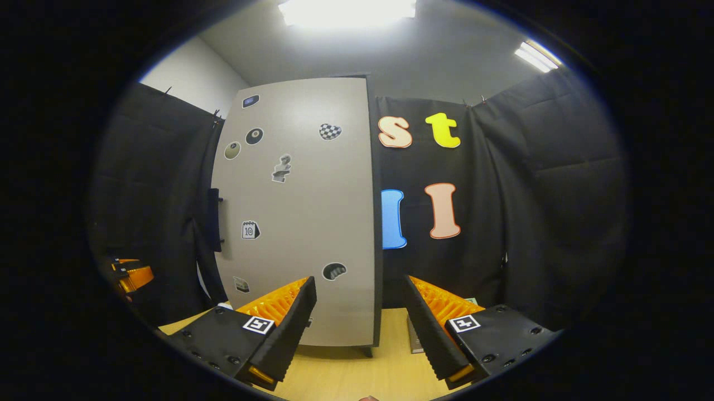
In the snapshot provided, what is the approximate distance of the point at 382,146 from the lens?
899 millimetres

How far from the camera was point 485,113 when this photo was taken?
2.182 feet

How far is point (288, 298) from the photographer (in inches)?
4.51

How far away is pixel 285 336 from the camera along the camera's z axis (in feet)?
0.243

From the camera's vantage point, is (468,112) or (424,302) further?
(468,112)

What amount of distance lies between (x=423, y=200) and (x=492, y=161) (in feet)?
1.542

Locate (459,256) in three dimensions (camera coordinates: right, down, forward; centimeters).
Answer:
(55.7, 22.8, 82.0)

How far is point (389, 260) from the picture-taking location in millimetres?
918

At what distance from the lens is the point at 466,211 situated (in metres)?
0.810

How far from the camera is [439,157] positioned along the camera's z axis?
2.769 feet

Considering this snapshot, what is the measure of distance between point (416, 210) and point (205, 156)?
1.271 meters

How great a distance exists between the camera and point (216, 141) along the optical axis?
31.71 inches

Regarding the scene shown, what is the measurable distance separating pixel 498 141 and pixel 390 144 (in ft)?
1.954

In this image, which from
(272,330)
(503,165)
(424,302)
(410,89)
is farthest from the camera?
(410,89)

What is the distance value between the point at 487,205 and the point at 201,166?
160.6 centimetres

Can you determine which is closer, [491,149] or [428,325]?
[428,325]

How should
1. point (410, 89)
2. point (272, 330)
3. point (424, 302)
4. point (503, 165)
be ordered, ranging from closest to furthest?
point (272, 330) < point (424, 302) < point (503, 165) < point (410, 89)

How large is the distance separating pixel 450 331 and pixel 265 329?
0.304 feet

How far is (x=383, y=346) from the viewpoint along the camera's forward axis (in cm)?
47.2

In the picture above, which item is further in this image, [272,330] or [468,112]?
[468,112]

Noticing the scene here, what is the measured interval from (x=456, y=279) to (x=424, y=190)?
56.8 centimetres

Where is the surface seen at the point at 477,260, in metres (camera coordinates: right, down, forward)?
(0.645, 0.251, 0.759)

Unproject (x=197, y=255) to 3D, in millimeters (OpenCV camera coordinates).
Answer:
(-848, 238, 713)
